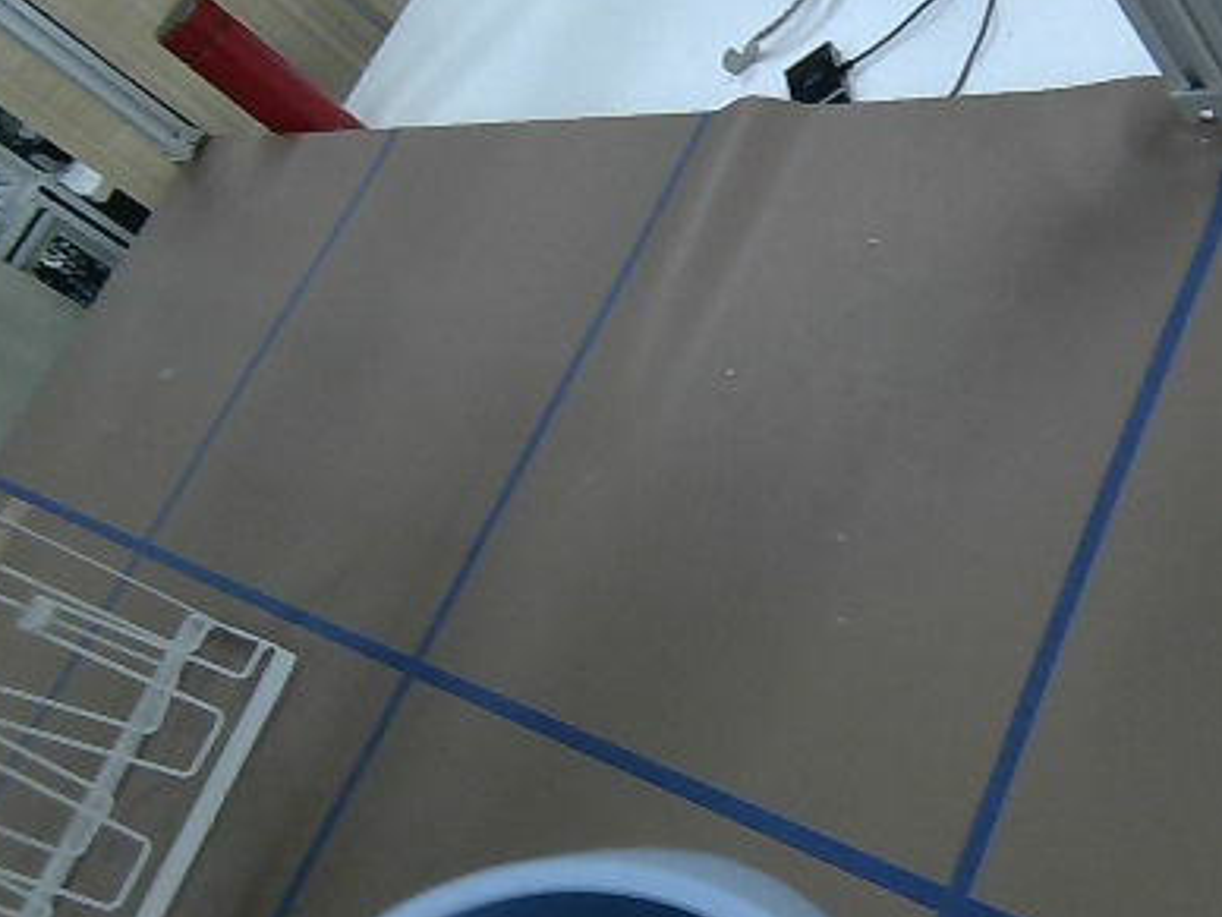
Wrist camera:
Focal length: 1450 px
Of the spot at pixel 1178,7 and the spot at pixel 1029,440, the spot at pixel 1029,440 is lower.
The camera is 0.487 meters above the table.
